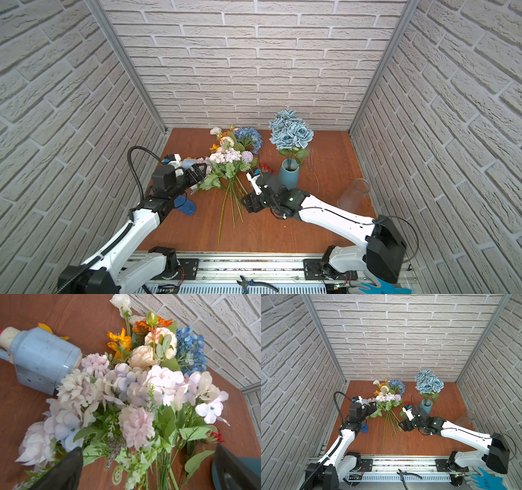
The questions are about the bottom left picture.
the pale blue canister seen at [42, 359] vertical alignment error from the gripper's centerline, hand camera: 3.3 centimeters up.
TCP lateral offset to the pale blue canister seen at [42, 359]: 12.5 centimeters to the left.
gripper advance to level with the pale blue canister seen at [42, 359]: 9.1 centimeters.
